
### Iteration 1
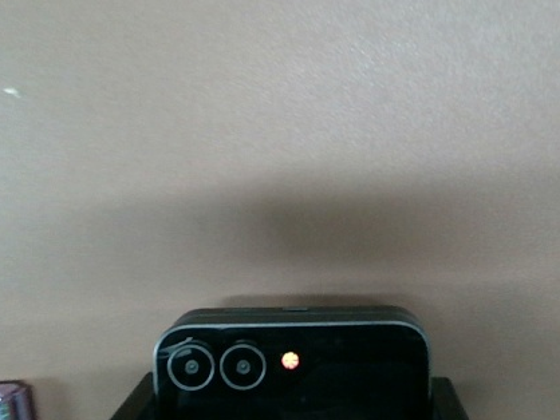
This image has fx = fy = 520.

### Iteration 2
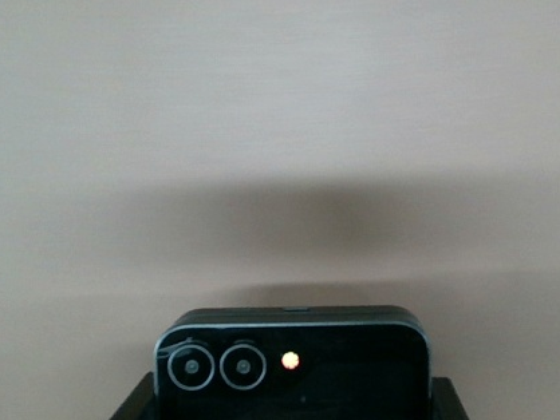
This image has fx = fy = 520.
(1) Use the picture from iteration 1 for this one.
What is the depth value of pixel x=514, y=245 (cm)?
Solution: 16.0 centimeters

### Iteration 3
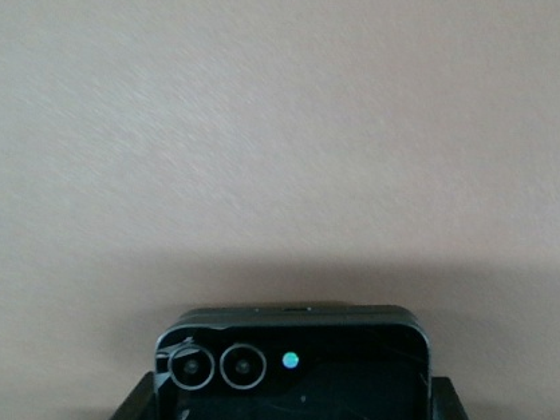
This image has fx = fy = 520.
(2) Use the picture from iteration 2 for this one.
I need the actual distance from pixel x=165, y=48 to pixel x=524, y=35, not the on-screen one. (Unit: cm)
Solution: 13.6 centimeters
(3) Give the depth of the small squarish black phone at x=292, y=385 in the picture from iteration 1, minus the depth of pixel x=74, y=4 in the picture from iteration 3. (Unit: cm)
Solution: -2.9 centimeters
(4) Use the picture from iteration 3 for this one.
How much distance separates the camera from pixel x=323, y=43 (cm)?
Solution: 16.0 centimeters
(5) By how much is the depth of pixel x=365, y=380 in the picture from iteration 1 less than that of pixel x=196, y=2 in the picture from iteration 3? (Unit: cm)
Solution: 3.1 centimeters
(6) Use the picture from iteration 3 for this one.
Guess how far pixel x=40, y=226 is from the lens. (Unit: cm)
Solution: 16.3 centimeters
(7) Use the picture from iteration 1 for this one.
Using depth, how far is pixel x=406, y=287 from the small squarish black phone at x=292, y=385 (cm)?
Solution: 5.5 centimeters
